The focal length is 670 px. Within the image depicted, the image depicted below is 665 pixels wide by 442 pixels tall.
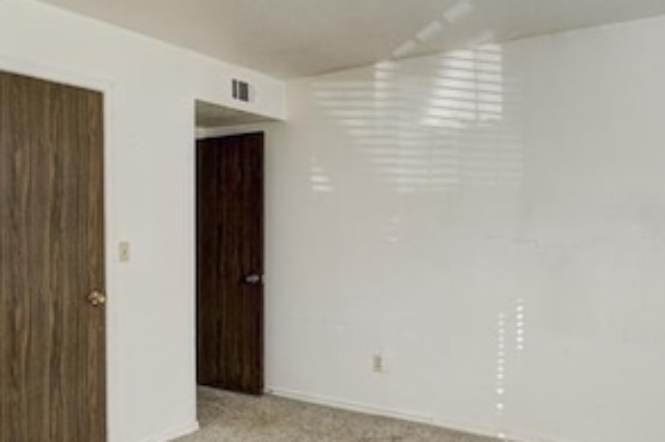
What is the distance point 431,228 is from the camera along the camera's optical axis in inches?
175

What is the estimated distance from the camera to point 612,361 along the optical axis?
12.5ft

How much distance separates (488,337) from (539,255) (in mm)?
601

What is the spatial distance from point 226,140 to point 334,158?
958 mm

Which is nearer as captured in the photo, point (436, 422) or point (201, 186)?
point (436, 422)

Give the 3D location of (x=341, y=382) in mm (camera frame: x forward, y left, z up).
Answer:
(4803, -53, -1175)

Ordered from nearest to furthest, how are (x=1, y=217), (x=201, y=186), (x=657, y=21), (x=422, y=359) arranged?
(x=1, y=217), (x=657, y=21), (x=422, y=359), (x=201, y=186)

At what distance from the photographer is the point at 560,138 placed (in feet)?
13.1

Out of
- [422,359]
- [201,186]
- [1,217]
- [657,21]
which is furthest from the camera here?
[201,186]

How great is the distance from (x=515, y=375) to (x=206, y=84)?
2664mm

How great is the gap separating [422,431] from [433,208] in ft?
4.72

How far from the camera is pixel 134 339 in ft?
12.2

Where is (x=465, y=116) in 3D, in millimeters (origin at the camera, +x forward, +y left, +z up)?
(4320, -826, 655)

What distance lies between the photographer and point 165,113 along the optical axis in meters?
3.99

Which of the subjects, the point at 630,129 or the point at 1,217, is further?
the point at 630,129

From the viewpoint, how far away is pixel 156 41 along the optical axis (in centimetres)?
393

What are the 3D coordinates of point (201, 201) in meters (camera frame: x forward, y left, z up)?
(5.38, 1.08, 0.15)

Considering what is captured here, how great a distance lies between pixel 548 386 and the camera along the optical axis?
4009 mm

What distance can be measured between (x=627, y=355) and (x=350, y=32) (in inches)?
93.7

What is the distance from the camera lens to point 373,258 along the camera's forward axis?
15.3ft

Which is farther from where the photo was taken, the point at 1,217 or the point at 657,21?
the point at 657,21

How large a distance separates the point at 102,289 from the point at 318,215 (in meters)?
1.82

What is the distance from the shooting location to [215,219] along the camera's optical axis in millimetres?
5320
